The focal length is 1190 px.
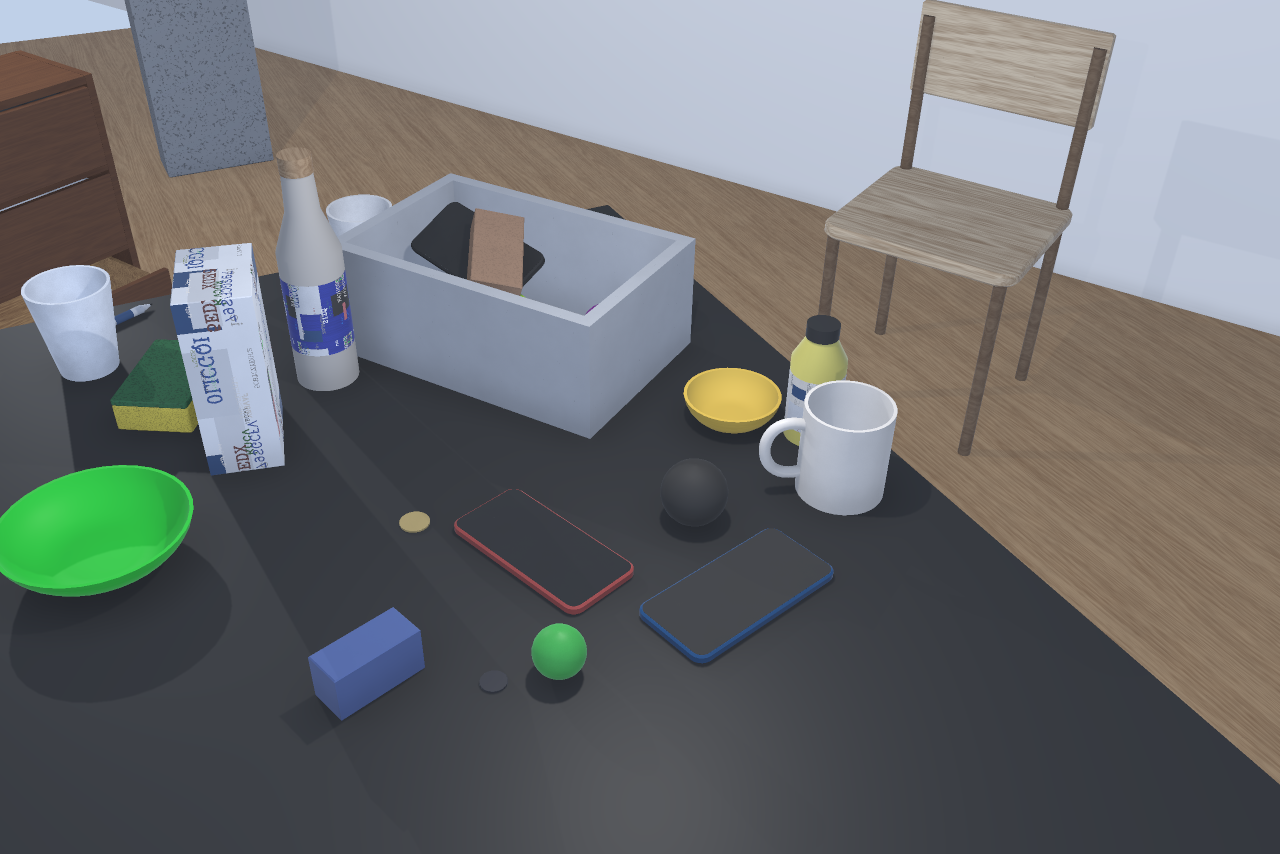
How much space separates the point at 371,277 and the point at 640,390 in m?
0.281

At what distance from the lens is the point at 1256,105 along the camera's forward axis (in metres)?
2.911

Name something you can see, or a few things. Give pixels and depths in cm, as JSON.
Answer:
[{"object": "coin", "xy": [414, 522], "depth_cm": 99.3}, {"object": "phone", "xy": [735, 594], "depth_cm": 92.1}]

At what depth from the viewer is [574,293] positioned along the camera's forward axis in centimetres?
126.9

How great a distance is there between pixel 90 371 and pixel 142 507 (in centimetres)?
23.9

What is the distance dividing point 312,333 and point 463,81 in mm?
3452

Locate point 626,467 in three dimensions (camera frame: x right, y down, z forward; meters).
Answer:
(-0.012, 0.036, 1.064)

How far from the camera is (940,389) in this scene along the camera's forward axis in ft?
9.521

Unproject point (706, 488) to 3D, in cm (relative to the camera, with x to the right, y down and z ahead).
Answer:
(5.4, 5.0, 96.4)

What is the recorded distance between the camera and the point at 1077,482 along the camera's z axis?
2.609m

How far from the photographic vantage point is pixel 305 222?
106.5 cm

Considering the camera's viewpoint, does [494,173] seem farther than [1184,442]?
Yes

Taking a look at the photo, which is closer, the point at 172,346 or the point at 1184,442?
the point at 172,346

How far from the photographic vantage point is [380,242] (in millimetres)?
1199

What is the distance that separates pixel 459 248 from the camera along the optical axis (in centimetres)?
119.6

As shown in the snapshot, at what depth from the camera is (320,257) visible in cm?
107.8

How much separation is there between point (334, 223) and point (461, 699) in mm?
628

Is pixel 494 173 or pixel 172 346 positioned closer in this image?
pixel 172 346
